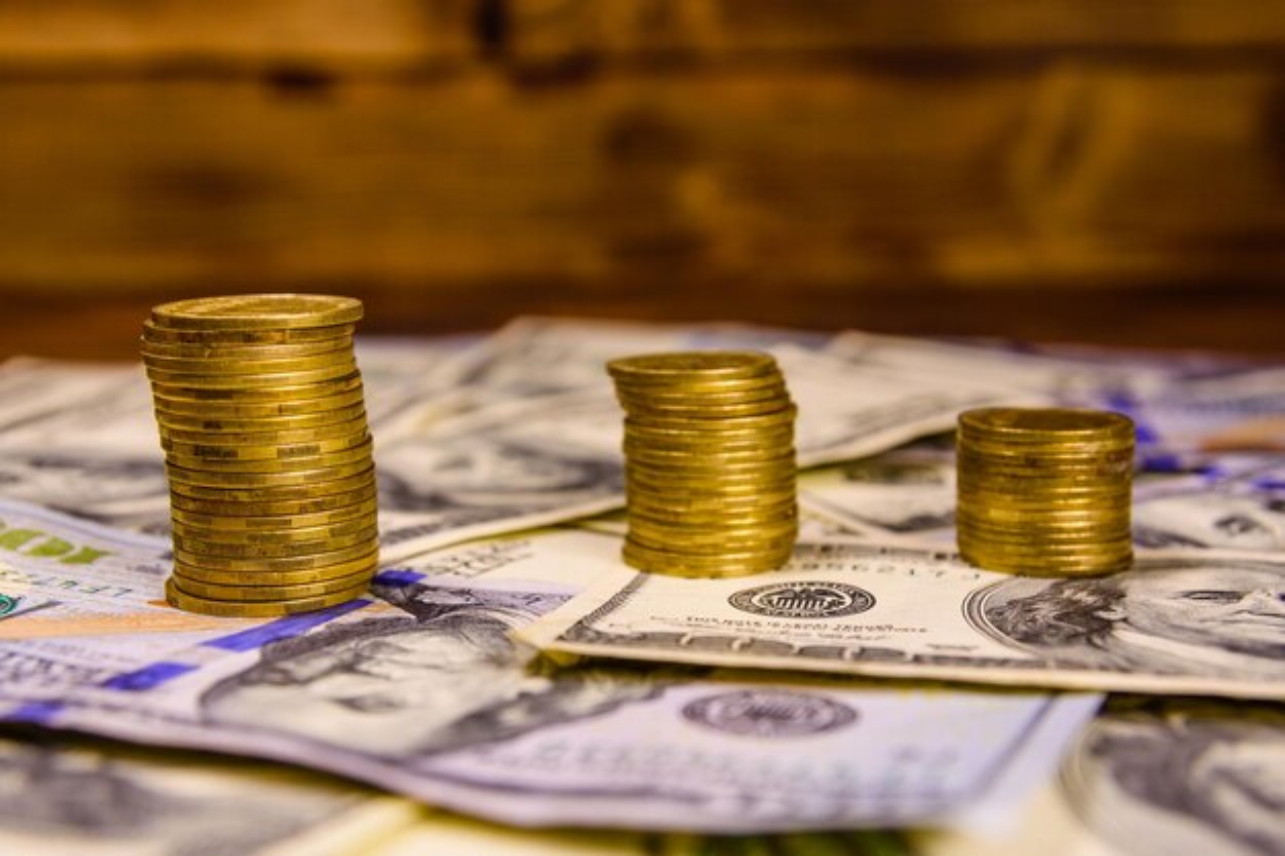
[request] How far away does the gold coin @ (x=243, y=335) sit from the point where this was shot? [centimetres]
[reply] around 28.8 cm
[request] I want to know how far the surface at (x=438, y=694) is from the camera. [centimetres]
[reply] around 27.0 cm
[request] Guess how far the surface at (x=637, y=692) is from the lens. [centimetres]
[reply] around 27.1 cm
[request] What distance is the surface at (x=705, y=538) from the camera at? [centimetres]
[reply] around 31.4 cm
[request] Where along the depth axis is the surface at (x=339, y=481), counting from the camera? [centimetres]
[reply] around 29.7 cm
